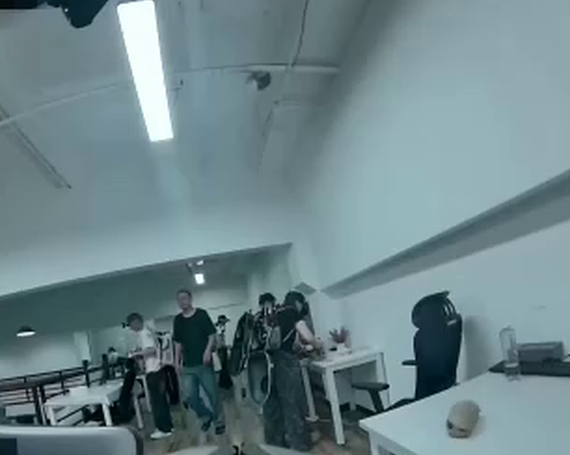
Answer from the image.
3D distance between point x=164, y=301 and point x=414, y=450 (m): 4.28
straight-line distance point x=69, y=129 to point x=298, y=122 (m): 2.19
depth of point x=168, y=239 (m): 3.06
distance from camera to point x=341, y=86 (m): 2.30
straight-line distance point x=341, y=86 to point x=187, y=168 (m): 1.99
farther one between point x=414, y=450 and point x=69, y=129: point x=69, y=129
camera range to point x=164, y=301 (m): 4.13
